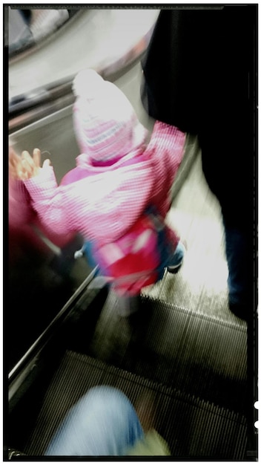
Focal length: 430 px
Prompt: What's the as-the-crow-flies distance from the child in pink jacket seen at (113, 188) to the white knit hat seen at (104, 118), in meters? Just the number.
Response: 0.20

Prompt: Find the depth of the child in pink jacket seen at (113, 188). I need it in meters. Just the number.
Response: 1.21

Prompt: Give me the depth of pixel (85, 176). I need it in meters. Just the number.
Response: 1.22

Prompt: What's the range from the camera to pixel (109, 128), in meters? Just the number.
Response: 1.21

